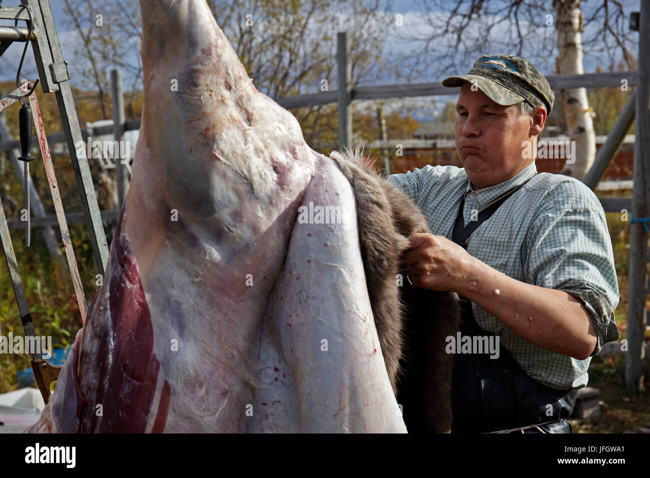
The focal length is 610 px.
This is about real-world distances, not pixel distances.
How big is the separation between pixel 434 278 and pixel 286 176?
0.53 m

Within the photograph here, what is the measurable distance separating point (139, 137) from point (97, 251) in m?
1.20

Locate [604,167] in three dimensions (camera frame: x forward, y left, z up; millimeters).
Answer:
(5734, -2645, 675)

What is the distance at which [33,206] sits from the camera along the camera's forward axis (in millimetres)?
7992

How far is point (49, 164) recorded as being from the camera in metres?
2.30

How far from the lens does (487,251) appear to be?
2266 mm

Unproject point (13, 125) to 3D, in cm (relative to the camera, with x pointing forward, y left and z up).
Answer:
(1024, 527, 192)

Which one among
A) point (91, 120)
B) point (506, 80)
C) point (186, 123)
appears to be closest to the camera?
point (186, 123)

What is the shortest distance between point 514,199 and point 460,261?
2.20ft

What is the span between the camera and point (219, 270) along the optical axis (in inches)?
57.1

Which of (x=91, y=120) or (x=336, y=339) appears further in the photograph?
(x=91, y=120)

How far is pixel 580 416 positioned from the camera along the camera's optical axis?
5500 mm

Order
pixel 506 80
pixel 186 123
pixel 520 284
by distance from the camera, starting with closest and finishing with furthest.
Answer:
pixel 186 123 < pixel 520 284 < pixel 506 80

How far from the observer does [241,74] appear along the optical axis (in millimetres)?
1462

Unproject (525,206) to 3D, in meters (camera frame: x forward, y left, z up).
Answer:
(2.27, -0.75, 0.12)

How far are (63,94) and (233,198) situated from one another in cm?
140

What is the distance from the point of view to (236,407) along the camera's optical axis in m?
1.49

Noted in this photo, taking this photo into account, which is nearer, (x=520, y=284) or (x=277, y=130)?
(x=277, y=130)

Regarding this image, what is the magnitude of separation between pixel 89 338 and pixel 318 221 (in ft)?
2.12

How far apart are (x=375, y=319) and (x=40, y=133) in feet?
5.14

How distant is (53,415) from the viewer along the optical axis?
157 cm

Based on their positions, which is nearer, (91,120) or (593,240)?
(593,240)

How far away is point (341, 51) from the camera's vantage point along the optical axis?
237 inches
